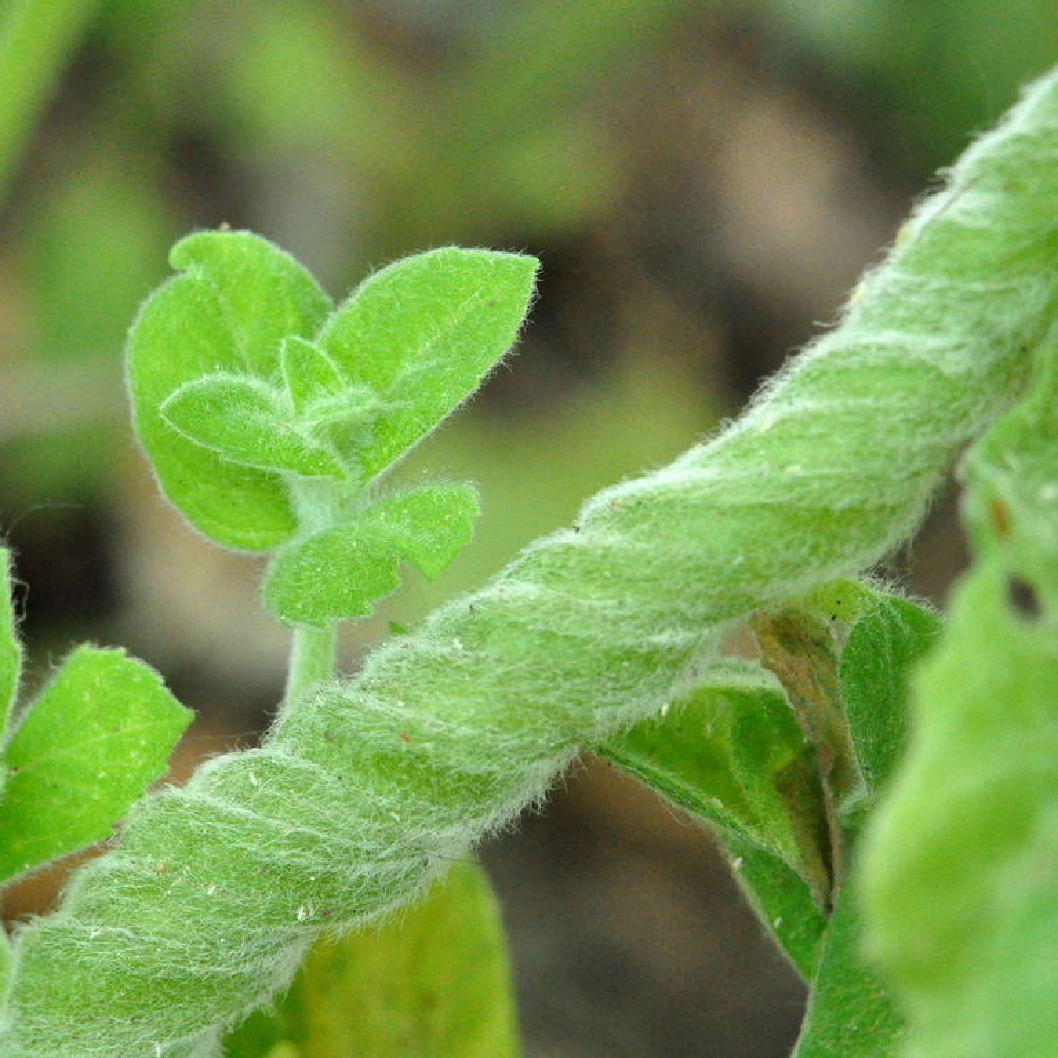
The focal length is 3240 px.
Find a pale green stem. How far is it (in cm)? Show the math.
Position in the image: (324, 637)
Edges: (304, 694), (317, 477)
Apparent size = sqrt((317 - 304)^2 + (694 - 477)^2) = 217 px
Real size: about 1.1 cm
Distance = focal length * real size / apparent size = 3240 * 1.1 / 217 = 16.4 cm
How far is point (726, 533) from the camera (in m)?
0.147
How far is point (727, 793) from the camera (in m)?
0.164
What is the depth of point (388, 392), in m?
0.157
